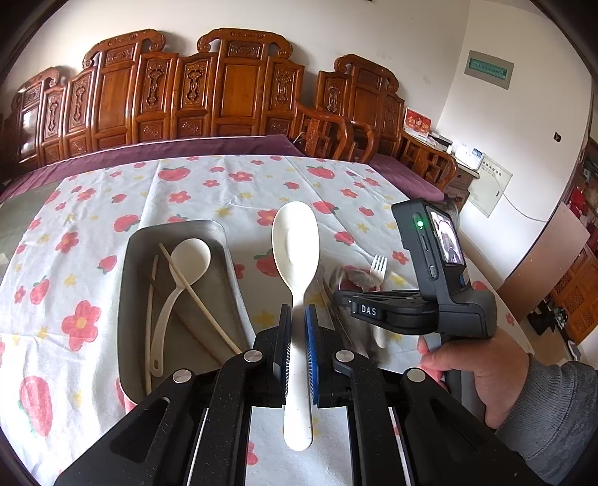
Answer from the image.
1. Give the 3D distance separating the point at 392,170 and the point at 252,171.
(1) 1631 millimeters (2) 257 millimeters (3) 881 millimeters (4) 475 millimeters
(3)
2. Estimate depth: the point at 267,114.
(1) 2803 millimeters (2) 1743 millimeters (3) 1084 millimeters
(3)
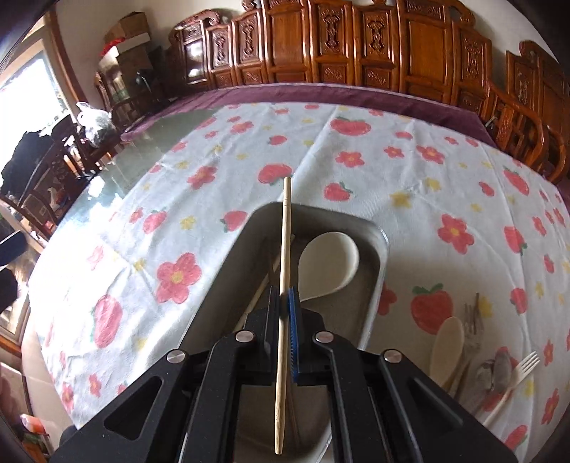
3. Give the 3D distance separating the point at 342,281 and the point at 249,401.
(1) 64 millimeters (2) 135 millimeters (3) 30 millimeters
(2)
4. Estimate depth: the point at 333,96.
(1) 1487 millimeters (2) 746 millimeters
(2)
